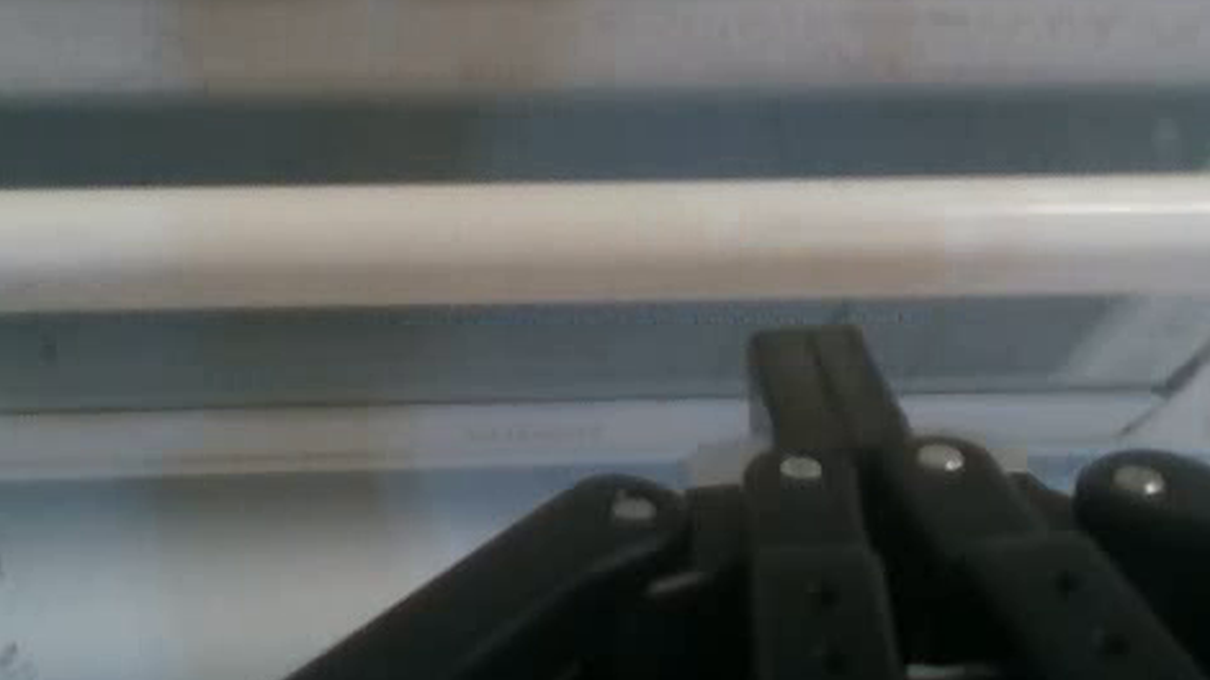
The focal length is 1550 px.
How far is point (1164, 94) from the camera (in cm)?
32.3
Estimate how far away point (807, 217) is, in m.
0.266
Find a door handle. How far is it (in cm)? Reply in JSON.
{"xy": [482, 230], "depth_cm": 26.3}
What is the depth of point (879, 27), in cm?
29.9
